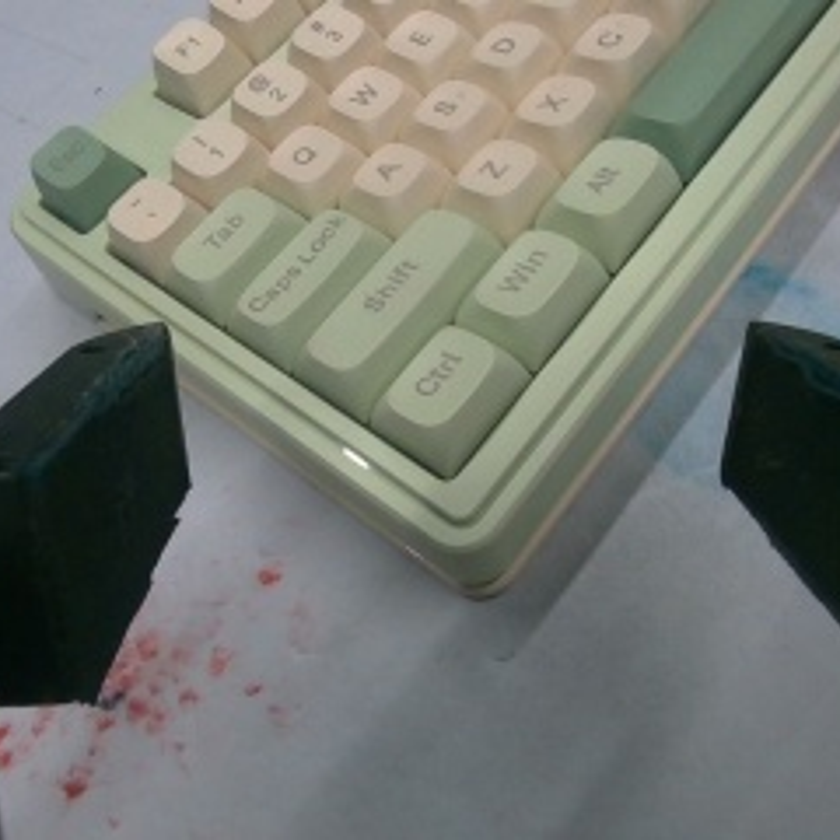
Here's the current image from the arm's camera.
For my lab report, what is the width of the Ctrl key located at (449,397)? I need it in millimeters. 23
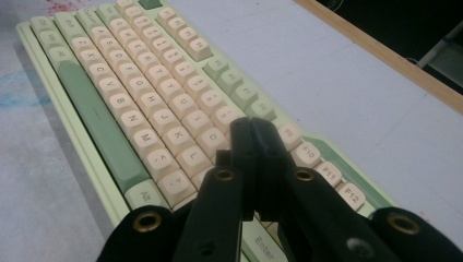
For my lab report, what is the width of the green space bar? I need it in millimeters. 16
